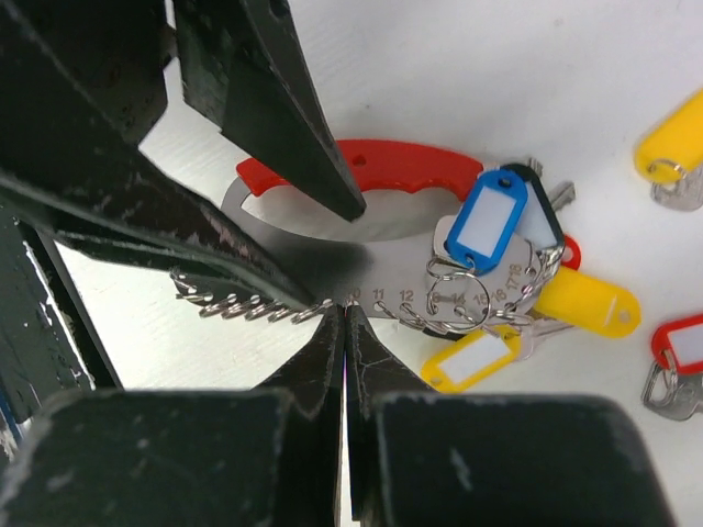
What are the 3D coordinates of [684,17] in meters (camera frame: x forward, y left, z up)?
(0.178, -0.139, 0.104)

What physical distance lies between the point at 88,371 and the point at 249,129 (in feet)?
0.60

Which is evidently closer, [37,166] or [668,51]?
[37,166]

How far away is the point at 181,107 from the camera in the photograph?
226 mm

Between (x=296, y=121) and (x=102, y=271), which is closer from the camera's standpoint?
(x=296, y=121)

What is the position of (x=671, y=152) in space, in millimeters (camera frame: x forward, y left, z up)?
(175, -132, 47)

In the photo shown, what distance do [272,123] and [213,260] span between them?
4.9 centimetres

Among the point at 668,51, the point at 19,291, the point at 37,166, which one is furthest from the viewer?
the point at 19,291

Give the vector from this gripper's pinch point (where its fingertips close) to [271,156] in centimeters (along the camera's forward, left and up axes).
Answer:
(0.3, 2.6, 5.5)

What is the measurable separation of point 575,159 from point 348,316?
130 millimetres

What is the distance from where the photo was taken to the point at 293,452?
0.131 ft

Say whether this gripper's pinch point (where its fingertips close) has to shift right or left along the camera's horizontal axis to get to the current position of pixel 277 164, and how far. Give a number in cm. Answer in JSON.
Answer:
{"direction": "left", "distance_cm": 2.5}

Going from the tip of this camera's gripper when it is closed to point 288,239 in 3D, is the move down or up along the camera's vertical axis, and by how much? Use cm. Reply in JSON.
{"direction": "up", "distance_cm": 2.7}

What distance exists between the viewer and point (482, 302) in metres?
0.16

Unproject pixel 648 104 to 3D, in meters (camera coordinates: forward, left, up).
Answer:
(0.181, -0.127, 0.068)

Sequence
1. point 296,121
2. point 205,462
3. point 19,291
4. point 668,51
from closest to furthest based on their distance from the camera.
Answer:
point 205,462, point 296,121, point 668,51, point 19,291

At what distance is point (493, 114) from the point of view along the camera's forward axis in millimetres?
194

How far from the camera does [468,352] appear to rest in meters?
0.18

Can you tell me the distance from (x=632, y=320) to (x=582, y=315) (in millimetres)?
20

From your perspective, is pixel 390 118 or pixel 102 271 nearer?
pixel 390 118

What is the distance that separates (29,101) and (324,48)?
0.17 metres

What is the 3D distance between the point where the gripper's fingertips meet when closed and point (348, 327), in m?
0.03

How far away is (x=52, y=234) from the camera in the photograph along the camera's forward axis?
115mm

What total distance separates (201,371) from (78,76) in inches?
6.48

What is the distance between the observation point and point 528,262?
0.17 metres

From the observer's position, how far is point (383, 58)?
0.669ft

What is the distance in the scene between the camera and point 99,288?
23.9 centimetres
